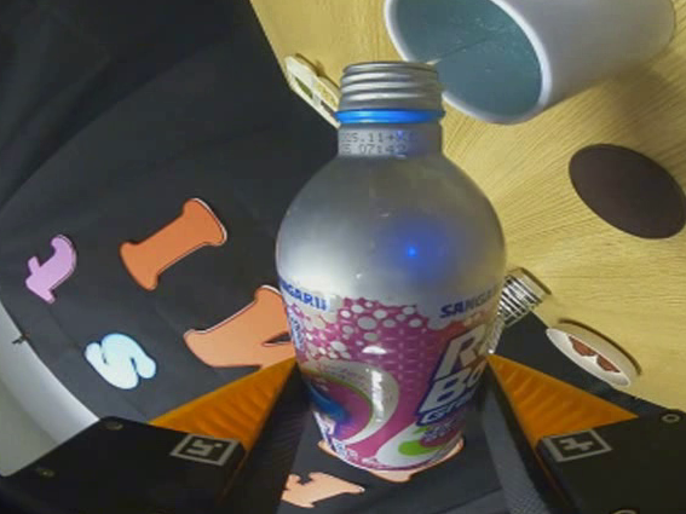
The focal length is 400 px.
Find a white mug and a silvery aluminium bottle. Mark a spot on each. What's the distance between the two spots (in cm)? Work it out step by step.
White mug: at (528, 22), depth ≈ 7.7 cm
Silvery aluminium bottle: at (393, 234), depth ≈ 8.6 cm
Offset across the image ≈ 6.5 cm
Depth offset = 8.6 - 7.7 = 0.9 cm
Total distance = √(offset across the image² + depth offset²) = √(6.5² + 0.9²) = 6.6 cm
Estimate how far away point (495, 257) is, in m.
0.097
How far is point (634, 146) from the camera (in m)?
0.160
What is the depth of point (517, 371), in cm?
11.7
